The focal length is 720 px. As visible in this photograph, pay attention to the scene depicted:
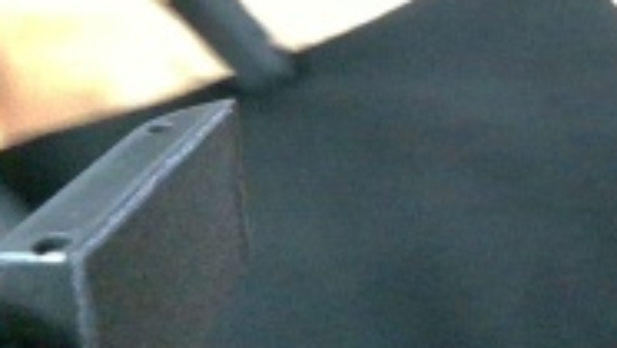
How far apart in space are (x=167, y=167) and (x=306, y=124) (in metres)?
0.129

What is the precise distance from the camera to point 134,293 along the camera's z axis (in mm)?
74

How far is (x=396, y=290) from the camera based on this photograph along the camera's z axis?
0.567 feet

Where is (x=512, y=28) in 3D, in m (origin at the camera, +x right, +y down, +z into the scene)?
(0.061, -0.043, 0.206)

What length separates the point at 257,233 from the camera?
0.193m

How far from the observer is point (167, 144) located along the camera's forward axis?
0.085 m

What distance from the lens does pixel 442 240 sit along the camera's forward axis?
0.176m

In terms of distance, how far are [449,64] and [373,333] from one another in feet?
0.264

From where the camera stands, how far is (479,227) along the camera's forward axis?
17.5cm

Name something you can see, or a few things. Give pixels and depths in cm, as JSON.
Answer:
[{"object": "cloth", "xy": [495, 256], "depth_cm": 17.0}]

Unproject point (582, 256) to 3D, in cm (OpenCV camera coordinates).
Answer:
(6.4, 2.0, 16.3)

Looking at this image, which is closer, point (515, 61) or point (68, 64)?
point (515, 61)

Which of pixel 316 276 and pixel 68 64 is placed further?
pixel 68 64

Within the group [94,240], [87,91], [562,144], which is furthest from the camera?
[87,91]

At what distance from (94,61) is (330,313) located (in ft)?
0.398

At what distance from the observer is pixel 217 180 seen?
9.0cm

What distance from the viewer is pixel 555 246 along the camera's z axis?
0.166m

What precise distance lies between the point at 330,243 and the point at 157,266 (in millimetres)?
109
